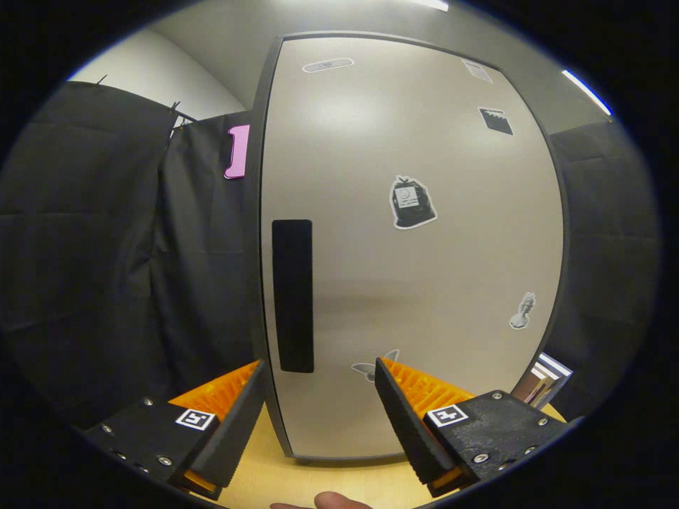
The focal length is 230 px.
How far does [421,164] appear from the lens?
0.618 feet

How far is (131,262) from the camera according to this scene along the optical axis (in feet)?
2.024

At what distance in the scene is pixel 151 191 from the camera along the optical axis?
0.724 m

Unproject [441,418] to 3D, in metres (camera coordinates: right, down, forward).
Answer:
(0.041, 0.070, 0.060)

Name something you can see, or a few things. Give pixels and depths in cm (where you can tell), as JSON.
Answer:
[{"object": "black-bag sticker", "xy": [411, 203], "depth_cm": 19.2}, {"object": "pale oval sticker", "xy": [327, 65]}, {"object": "black cloth wall", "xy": [100, 247]}, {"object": "small square black-and-white marker tag", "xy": [196, 418]}, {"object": "pale wooden tabletop", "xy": [319, 481]}, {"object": "small black square sticker", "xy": [495, 121]}]

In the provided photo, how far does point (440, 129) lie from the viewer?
0.604ft

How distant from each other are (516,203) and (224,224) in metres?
0.911

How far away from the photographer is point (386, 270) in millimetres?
196

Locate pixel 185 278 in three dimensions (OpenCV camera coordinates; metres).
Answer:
(-0.592, 0.100, 0.752)

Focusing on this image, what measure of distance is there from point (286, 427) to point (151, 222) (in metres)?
0.976

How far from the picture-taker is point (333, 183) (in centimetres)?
19.1

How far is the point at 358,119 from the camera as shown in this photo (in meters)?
0.186

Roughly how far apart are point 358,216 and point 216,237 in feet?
2.605

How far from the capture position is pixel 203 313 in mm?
756

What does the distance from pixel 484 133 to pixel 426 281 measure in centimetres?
19.9
